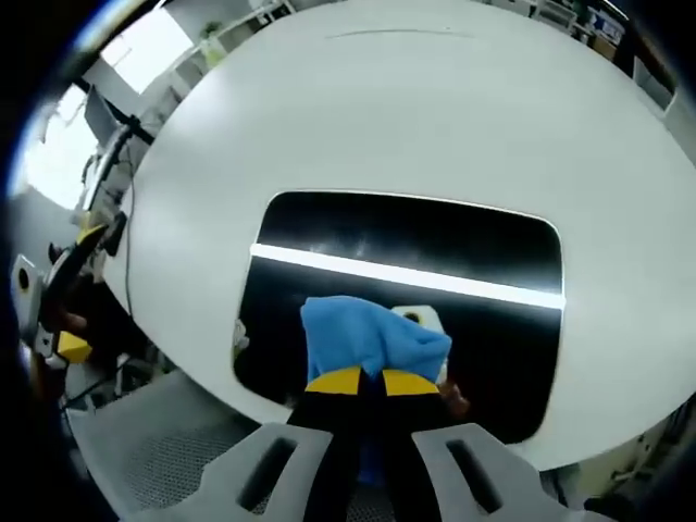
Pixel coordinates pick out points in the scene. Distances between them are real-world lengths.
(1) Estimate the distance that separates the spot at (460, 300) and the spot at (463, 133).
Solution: The distance from the spot at (460, 300) to the spot at (463, 133) is 14.2 centimeters.
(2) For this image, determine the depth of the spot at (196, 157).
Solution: The estimated depth of the spot at (196, 157) from the camera is 23.9 centimeters.
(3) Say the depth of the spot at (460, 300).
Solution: The range from the camera to the spot at (460, 300) is 12.7 centimeters.
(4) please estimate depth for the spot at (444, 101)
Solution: The spot at (444, 101) appears at a camera distance of 17.2 centimeters.
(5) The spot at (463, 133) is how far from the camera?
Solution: Looking through the camera, the spot at (463, 133) is about 15.9 centimeters away.
